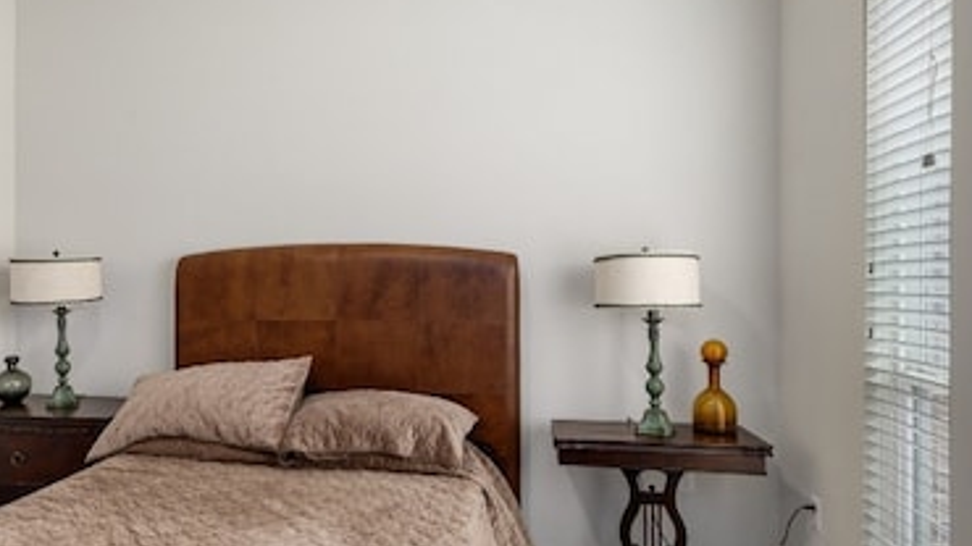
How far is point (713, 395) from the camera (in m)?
2.62
